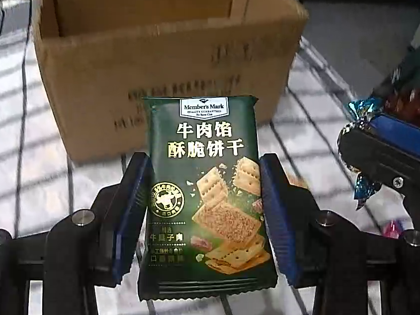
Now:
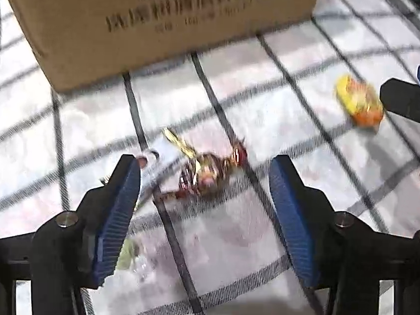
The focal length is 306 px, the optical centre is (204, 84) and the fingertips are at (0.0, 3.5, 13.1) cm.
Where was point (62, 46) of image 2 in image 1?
[80, 133]
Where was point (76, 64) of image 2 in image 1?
[88, 145]
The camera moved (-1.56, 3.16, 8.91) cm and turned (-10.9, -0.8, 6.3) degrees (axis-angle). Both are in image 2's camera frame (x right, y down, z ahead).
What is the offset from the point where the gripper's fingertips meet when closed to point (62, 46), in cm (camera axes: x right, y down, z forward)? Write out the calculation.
In image 1: (80, 133)
Lens distortion: too large to triangulate
Depth by eye ≈ 17.8 cm
Right of the camera ≈ -9.0 cm
Down from the camera ≈ -2.4 cm
Offset = (right, down, depth) - fingertips = (-9.0, -2.4, 17.8) - (0.0, 3.5, 13.1) = (-9.0, -5.9, 4.7) cm
Would closing now pinch that exact spot? no
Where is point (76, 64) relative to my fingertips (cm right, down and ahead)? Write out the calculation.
In image 1: (88, 145)
Lens distortion: too large to triangulate
Depth by eye ≈ 19.5 cm
Right of the camera ≈ -8.7 cm
Down from the camera ≈ -1.3 cm
Offset = (right, down, depth) - fingertips = (-8.7, -1.3, 19.5) - (0.0, 3.5, 13.1) = (-8.7, -4.8, 6.4) cm
Would closing now pinch that exact spot? no
